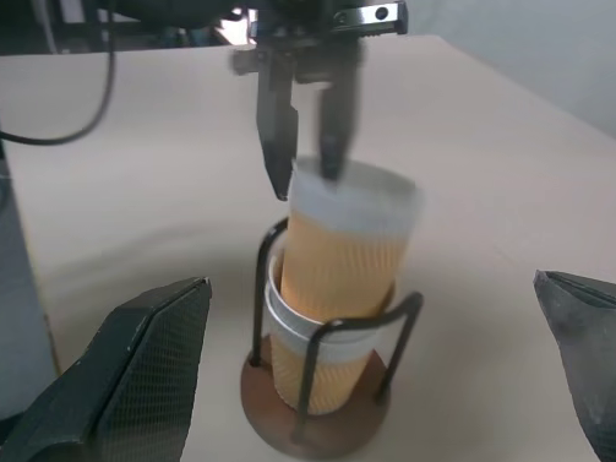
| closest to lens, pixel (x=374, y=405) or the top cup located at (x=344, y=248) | The top cup located at (x=344, y=248) |
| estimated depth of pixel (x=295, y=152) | 27.8 cm |
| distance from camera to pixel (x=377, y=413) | 31.9 cm |
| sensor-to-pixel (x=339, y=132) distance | 24.1 cm |
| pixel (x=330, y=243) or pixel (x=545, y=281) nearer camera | Pixel (x=545, y=281) |
